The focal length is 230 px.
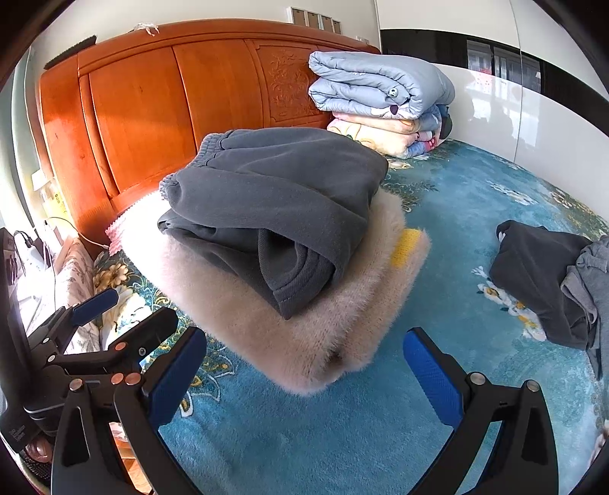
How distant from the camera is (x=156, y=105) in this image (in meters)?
0.413

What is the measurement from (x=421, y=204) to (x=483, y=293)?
0.950ft

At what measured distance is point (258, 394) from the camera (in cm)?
22.7

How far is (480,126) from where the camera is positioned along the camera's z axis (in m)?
1.006

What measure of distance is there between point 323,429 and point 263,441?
0.064m

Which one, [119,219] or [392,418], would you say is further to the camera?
[119,219]

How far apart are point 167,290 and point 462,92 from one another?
179.6 cm

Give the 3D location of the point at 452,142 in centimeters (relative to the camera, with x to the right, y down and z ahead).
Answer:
(86.4, -70.0, 102.7)

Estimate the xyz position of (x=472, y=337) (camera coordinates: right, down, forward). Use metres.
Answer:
(0.231, 0.103, 0.246)

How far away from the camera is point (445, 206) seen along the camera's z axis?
49.9cm

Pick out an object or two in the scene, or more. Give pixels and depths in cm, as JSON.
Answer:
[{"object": "orange wooden headboard", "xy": [160, 103], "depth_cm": 41.9}, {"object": "teal floral blanket", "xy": [380, 406], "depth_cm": 20.5}]

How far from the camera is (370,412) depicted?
20.1cm

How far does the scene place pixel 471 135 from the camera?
1.097 meters

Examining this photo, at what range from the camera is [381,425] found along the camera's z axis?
18.8 cm

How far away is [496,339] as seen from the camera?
23.5cm

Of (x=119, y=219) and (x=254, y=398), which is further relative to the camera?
(x=119, y=219)

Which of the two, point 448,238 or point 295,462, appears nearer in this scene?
point 295,462

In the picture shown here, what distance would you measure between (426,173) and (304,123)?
1.655 feet
